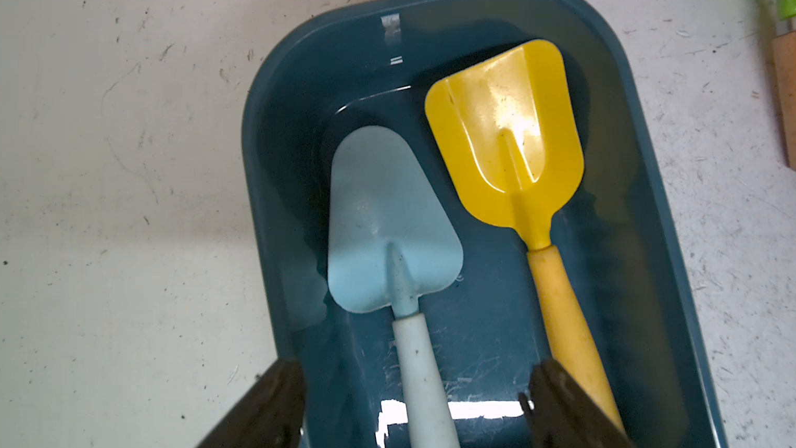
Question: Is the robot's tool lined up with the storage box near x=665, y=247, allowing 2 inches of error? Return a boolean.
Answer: false

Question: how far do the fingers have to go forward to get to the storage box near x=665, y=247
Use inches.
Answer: 2.5

